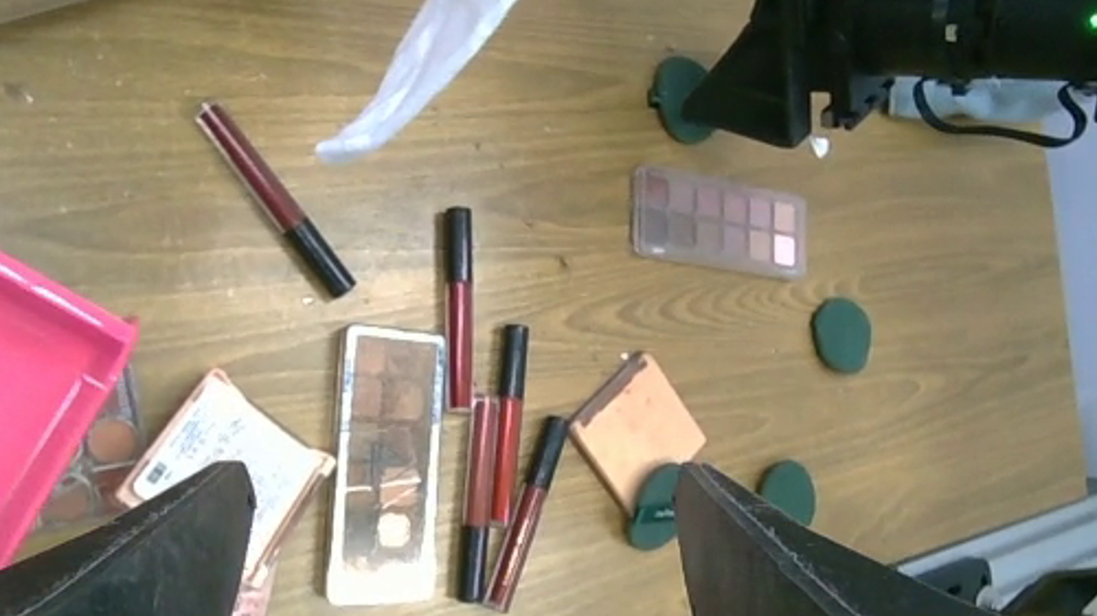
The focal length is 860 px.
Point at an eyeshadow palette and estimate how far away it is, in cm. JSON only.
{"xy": [694, 220], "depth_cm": 50.7}
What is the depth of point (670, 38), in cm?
51.6
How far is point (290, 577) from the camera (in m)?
0.39
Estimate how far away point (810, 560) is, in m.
0.10
